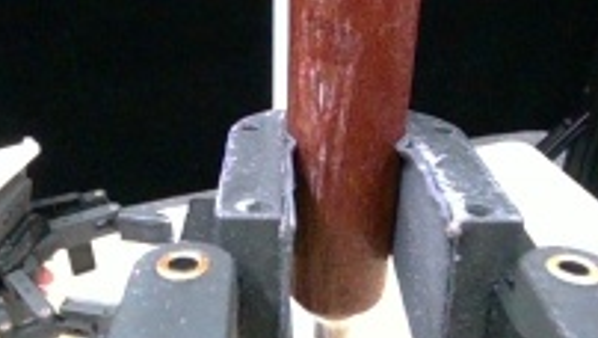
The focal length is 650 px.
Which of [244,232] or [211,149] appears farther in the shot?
[211,149]

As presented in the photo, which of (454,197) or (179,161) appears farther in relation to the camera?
(179,161)

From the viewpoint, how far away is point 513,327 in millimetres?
73

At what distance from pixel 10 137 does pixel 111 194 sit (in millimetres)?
211

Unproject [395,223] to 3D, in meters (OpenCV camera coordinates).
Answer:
(0.014, 0.008, 0.097)

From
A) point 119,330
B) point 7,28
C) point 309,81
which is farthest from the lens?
point 7,28

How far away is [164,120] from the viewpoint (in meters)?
1.156

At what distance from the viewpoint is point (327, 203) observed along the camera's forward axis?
0.092 metres

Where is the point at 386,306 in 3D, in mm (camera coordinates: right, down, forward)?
(68, 108, 522)

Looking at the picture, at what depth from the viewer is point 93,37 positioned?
103.0 cm

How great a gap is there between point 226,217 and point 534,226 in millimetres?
584

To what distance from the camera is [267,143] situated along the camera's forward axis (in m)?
0.091

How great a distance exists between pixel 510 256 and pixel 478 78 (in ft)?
4.499

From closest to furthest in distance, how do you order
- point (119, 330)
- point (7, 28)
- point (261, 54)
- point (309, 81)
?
1. point (119, 330)
2. point (309, 81)
3. point (7, 28)
4. point (261, 54)

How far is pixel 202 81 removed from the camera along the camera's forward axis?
3.747ft

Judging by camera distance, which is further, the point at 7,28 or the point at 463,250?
the point at 7,28

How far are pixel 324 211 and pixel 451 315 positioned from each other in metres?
0.024

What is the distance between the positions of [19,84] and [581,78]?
1.208 metres

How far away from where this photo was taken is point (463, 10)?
127.4 centimetres

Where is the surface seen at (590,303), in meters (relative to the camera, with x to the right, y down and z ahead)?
(0.029, 0.013, 0.066)

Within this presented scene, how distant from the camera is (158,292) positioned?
0.066 meters

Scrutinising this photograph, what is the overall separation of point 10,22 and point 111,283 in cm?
62.8

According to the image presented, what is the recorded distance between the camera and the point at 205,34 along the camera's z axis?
1.096 meters
